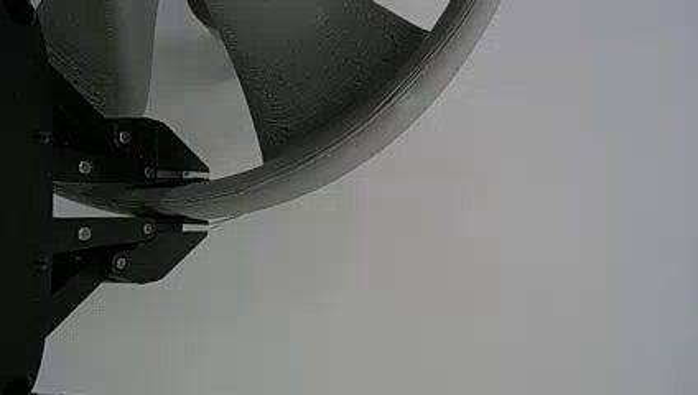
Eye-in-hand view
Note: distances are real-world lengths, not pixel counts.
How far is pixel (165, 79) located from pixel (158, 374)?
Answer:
237 millimetres.
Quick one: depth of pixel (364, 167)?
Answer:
268 millimetres.
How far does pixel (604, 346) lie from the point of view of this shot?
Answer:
241 millimetres.
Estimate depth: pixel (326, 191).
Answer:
270 millimetres.
